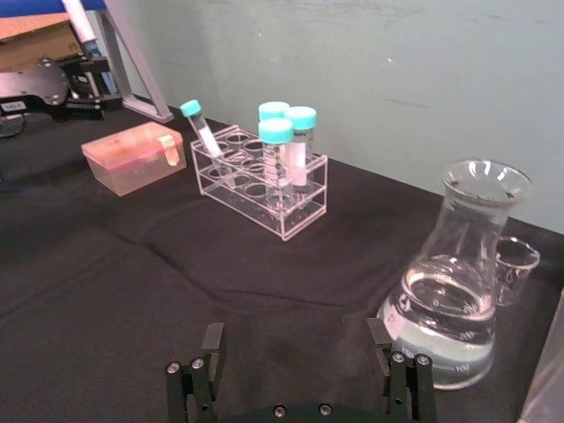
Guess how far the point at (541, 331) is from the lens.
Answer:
275 mm
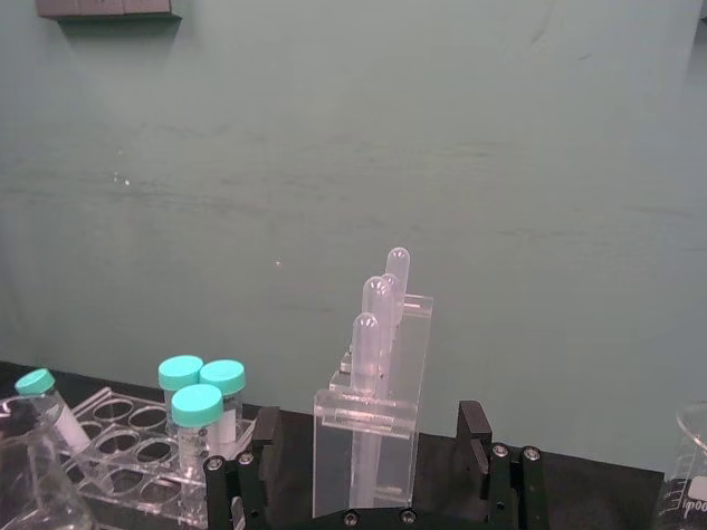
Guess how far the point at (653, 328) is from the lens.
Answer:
729 mm
